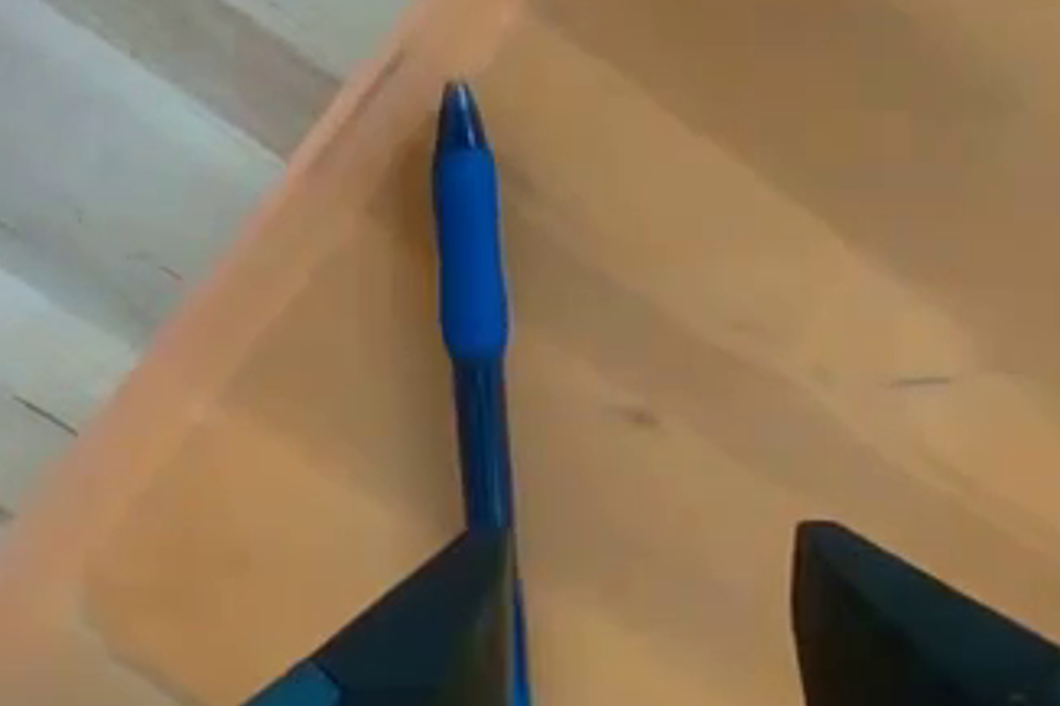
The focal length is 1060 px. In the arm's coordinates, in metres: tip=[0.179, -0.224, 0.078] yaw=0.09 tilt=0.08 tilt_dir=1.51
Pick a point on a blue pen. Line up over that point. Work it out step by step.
Blue pen: pixel (463, 167)
Going straight down, the gripper lands at: (621, 354)
Gap right in the image ≈ -0.027 m
Gap up in the image ≈ 0.035 m
Image right, in the arm's axes = (cos(yaw), sin(yaw)) = (cos(0.09), sin(0.09)) = (0.996, 0.090)
Image up, in the arm's axes = (-sin(yaw), cos(yaw)) = (-0.090, 0.996)
Move = gap right · image right + gap up · image up = -0.027 · (0.996, 0.090) + 0.035 · (-0.090, 0.996) = (-0.030, 0.032) m
Target = tip + move = (0.179, -0.224) + (-0.030, 0.032) = (0.149, -0.192) m
Distance to move = √((-0.030)² + 0.032²) = 0.044 m
Lined up before moving (within 0.02 m)? 0.044 ≥ 0.02, so no
